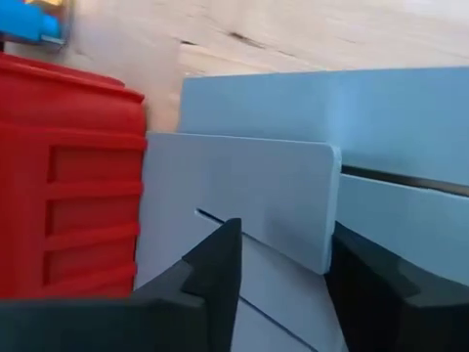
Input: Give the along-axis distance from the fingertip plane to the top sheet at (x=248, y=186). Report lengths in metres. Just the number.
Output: 0.017
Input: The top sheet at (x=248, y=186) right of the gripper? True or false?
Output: False
